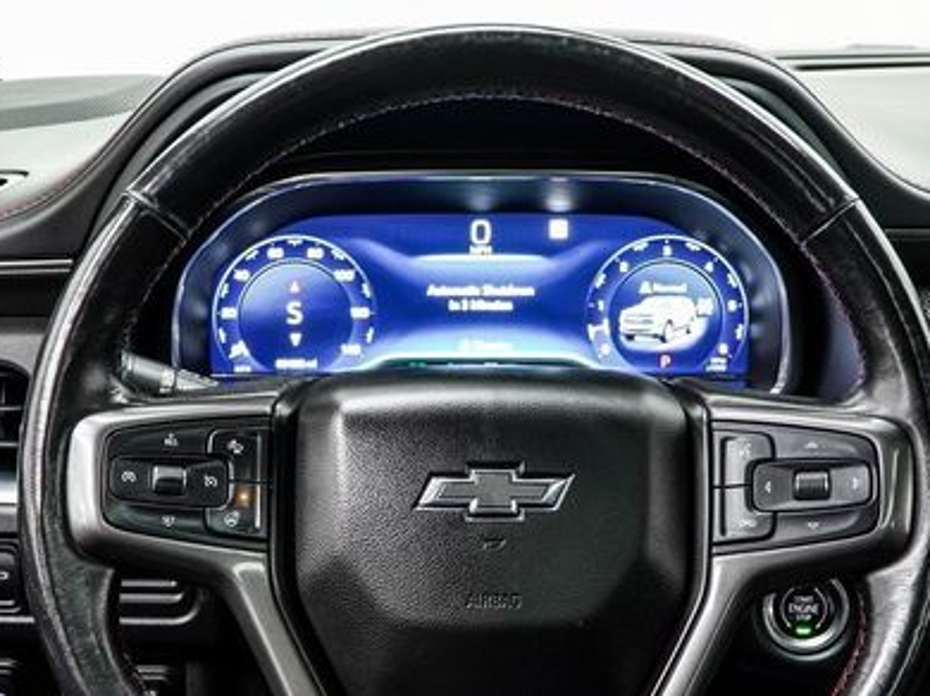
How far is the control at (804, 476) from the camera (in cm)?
74.6
